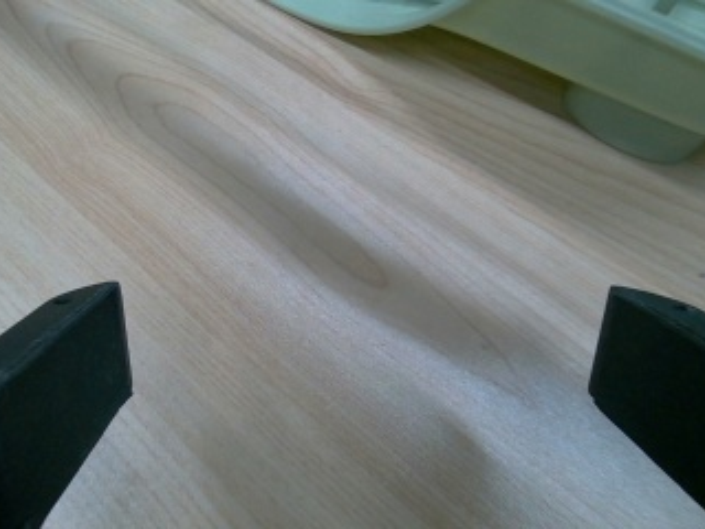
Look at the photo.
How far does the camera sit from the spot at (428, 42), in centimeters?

~19.2 centimeters.

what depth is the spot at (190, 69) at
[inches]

~6.9 inches.

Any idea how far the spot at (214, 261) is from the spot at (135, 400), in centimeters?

~4.4 centimeters.

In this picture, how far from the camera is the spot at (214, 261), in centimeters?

~13.9 centimeters.

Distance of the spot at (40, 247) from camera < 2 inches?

Nope.

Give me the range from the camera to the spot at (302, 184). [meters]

~0.155 meters.

